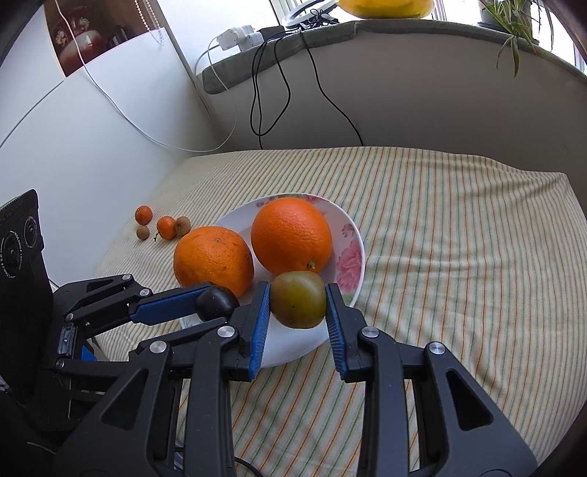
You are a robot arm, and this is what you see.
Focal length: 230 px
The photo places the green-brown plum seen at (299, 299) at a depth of 10.4 cm.
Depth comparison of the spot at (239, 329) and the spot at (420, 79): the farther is the spot at (420, 79).
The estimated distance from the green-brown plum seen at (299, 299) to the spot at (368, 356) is 4.5 cm.
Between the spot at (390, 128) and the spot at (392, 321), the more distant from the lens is the spot at (390, 128).
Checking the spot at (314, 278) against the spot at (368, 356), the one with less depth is the spot at (368, 356).
